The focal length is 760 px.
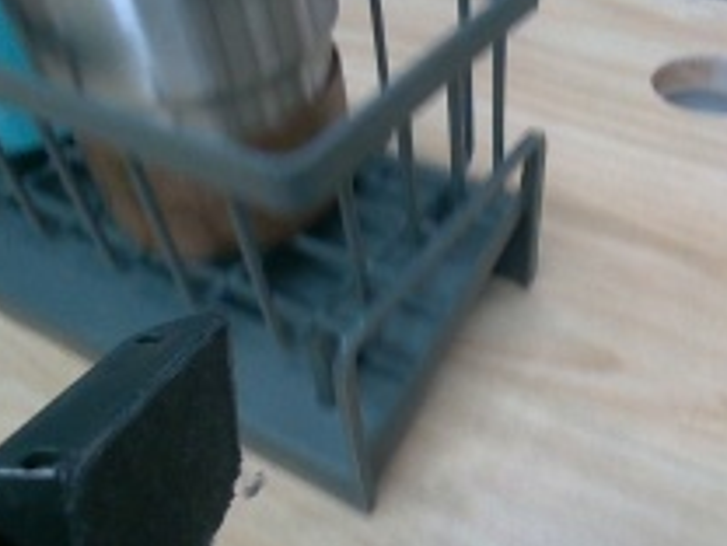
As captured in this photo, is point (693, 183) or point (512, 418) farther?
point (693, 183)

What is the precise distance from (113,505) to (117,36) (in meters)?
0.113

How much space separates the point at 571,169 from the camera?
28.3cm

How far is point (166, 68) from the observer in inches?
6.33

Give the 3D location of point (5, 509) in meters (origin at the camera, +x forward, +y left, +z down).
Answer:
(0.064, 0.028, 0.019)

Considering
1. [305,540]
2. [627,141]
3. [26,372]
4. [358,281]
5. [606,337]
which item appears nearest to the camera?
[358,281]

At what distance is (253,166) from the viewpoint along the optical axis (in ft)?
0.413

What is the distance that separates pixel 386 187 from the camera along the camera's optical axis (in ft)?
0.743

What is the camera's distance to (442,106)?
32.7 cm

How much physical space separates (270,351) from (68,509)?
145 mm

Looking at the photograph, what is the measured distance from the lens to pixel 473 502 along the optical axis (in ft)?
0.615

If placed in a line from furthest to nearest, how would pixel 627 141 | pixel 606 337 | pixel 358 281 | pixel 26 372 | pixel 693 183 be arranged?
pixel 627 141
pixel 693 183
pixel 26 372
pixel 606 337
pixel 358 281

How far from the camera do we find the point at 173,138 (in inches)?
5.35

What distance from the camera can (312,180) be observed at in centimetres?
12.5

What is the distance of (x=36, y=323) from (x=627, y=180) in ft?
0.671

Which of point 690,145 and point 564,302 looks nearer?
point 564,302

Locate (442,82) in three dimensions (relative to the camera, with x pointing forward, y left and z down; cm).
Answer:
(14.8, -1.6, -3.7)

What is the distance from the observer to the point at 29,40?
16.9cm

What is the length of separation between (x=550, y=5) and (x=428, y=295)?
0.801 ft

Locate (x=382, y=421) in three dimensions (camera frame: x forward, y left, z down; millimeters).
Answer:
(185, -5, 36)

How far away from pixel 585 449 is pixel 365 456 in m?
0.060

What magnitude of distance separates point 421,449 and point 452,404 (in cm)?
1.7
